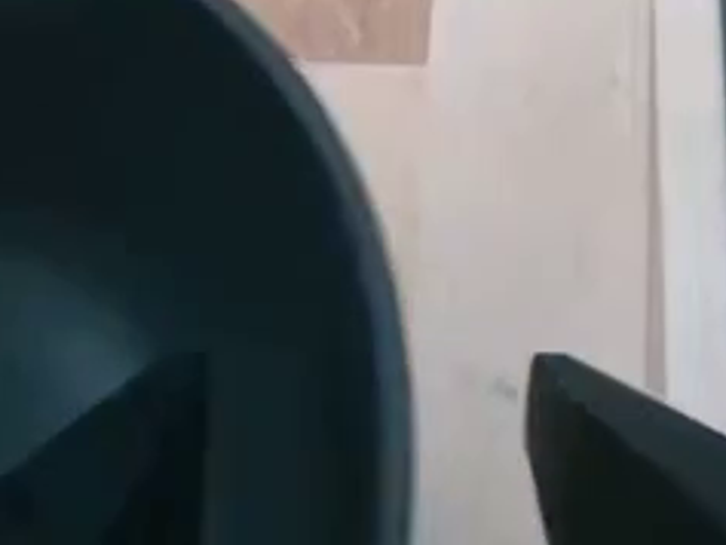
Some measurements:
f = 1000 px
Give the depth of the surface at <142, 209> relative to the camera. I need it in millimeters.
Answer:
137 mm
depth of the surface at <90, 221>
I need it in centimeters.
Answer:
14.5 cm
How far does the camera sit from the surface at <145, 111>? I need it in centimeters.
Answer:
12.7 cm
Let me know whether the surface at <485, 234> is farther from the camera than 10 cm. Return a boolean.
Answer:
true
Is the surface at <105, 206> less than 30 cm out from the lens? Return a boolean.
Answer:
true
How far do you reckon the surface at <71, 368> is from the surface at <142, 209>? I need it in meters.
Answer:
0.030 m
